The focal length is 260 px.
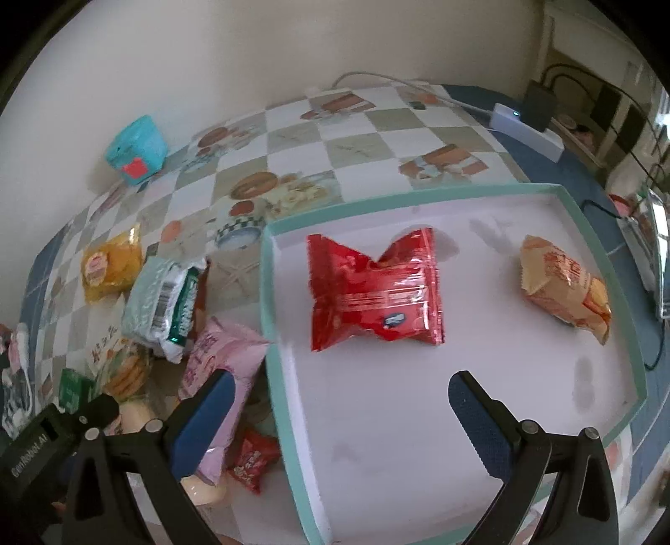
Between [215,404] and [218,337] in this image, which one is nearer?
[215,404]

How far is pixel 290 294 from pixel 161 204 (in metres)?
0.240

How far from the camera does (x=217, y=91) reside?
27.5 cm

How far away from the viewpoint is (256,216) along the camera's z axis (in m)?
0.224

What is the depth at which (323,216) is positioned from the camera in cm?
18.4

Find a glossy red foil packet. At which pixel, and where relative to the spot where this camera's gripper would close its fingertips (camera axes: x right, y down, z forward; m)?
(374, 289), offset (0.018, -0.040, 0.009)

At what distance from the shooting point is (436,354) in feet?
0.516

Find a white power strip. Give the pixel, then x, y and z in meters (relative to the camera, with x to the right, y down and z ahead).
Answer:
(527, 130), at (0.259, -0.227, 0.227)

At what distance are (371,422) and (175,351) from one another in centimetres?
13.5

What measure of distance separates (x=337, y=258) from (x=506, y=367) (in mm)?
136

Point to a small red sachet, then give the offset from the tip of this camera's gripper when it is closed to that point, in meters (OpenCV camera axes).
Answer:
(251, 461), offset (-0.057, 0.068, 0.002)

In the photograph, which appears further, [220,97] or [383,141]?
[220,97]

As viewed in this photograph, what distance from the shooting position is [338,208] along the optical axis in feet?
0.591

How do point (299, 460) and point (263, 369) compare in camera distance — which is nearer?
point (299, 460)

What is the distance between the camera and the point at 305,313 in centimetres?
17.8

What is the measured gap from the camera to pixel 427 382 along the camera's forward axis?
151 mm

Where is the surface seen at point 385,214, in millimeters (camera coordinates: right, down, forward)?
(36, -63, 192)

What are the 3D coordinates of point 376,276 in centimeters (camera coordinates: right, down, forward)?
(2.0, -1.0, 14.0)

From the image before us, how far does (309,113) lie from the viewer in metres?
0.296

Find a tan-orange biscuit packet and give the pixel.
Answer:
(563, 289)

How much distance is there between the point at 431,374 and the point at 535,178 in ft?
0.876
